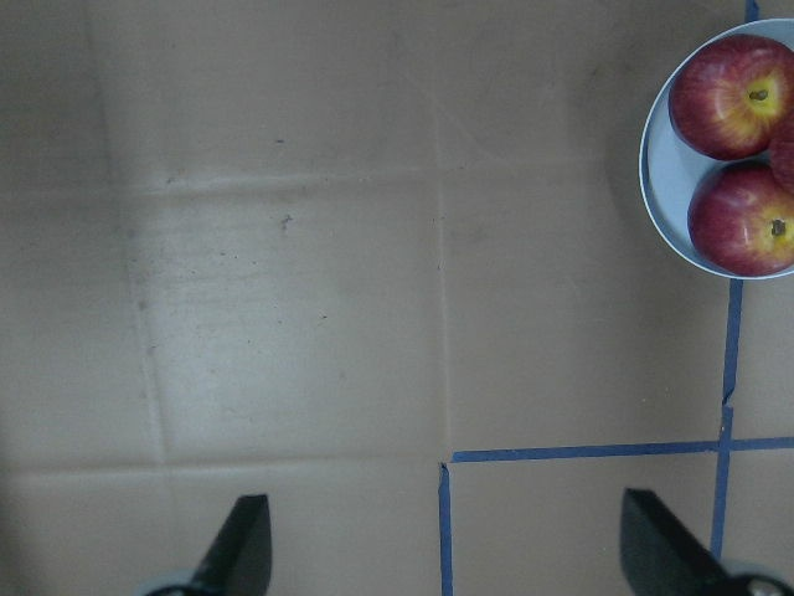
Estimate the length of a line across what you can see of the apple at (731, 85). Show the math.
Real size ≈ 7.6 cm
Endpoints: (731, 36), (731, 159)
Apparent size = 159 - 36 = 123 px
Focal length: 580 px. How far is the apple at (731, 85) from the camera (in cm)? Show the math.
Distance from the camera = focal length · real size / apparent size = 580 · 7.6 / 123 = 35.8 cm
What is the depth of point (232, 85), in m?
0.428
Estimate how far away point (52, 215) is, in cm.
45.2
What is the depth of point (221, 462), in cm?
49.4
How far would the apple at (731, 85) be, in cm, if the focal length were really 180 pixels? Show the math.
Distance from the camera = focal length · real size / apparent size = 180 · 7.6 / 123 = 11.1 cm
